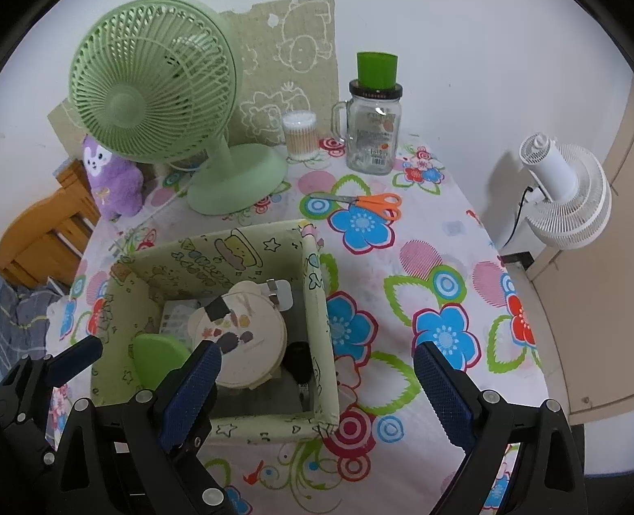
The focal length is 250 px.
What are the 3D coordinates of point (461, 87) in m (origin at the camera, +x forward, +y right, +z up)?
(0.372, 0.298, 0.362)

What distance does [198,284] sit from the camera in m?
0.236

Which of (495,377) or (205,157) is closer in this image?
(495,377)

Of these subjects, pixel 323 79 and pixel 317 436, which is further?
pixel 323 79

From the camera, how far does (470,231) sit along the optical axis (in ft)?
0.994

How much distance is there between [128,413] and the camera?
5.3cm

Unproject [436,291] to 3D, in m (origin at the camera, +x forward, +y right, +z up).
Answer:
(0.258, 0.134, -0.036)

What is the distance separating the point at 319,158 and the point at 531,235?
1.146 meters

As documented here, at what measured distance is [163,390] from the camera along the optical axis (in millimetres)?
69

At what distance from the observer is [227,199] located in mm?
358

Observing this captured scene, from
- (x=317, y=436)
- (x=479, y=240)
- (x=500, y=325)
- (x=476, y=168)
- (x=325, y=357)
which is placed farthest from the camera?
(x=476, y=168)

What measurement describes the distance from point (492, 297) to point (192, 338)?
0.317 metres

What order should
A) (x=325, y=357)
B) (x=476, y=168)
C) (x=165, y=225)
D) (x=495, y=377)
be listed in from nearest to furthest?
1. (x=325, y=357)
2. (x=495, y=377)
3. (x=165, y=225)
4. (x=476, y=168)

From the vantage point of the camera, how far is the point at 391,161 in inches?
13.86

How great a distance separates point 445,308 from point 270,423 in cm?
21.4

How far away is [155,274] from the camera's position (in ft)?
0.715

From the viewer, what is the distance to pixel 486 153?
1.684 ft

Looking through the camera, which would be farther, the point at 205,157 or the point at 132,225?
the point at 205,157

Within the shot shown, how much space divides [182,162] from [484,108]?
67.2cm

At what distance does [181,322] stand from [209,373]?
163 millimetres

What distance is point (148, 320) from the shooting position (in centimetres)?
22.1

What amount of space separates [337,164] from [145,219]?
14.00 inches

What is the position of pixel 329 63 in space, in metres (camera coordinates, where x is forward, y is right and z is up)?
(0.340, 0.021, 0.338)
